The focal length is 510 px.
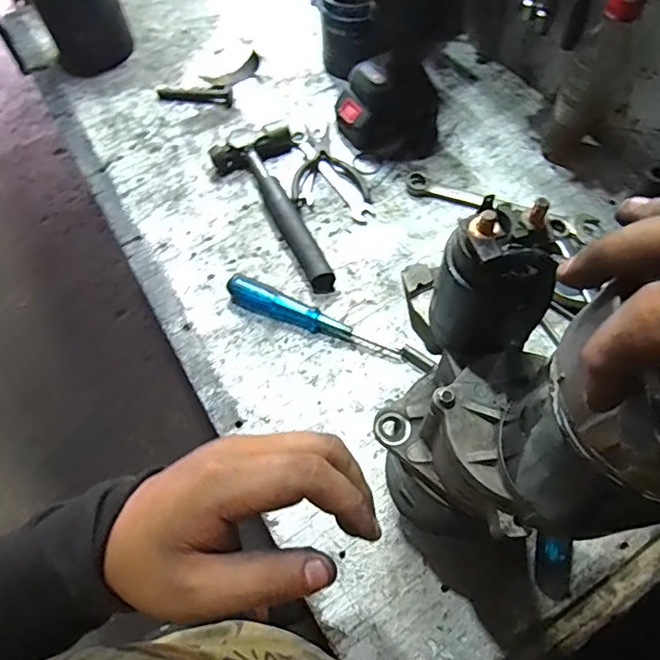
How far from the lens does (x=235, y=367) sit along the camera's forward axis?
0.530 m

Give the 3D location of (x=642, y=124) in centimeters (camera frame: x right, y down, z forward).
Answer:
(35.9, -23.6, 58.7)

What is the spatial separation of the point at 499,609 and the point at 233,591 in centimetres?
31.2

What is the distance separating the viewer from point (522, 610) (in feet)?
1.380

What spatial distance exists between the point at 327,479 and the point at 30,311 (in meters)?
1.626

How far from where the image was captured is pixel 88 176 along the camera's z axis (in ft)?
2.181

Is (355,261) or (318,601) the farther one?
(355,261)

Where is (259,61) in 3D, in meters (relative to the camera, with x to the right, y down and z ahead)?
(-0.101, -0.388, 0.742)

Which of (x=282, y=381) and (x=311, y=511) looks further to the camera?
(x=282, y=381)

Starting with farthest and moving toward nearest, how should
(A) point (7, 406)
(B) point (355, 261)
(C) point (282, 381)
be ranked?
(A) point (7, 406)
(B) point (355, 261)
(C) point (282, 381)

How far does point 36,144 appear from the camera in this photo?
1.878 meters

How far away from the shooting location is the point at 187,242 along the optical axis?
0.607m

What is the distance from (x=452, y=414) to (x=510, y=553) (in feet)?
0.707

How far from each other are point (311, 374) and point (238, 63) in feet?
1.680

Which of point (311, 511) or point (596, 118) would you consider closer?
point (311, 511)

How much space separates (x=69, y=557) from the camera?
0.226 m

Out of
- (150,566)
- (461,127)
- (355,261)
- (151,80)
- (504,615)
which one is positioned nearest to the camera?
(150,566)

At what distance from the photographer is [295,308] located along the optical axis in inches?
21.22

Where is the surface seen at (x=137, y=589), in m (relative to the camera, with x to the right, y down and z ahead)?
(-0.077, 0.103, 0.205)

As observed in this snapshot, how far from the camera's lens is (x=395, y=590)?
1.415 feet

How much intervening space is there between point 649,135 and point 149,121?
0.628 metres

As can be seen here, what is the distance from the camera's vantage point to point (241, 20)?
0.808 meters

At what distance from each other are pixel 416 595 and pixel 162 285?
0.408 metres
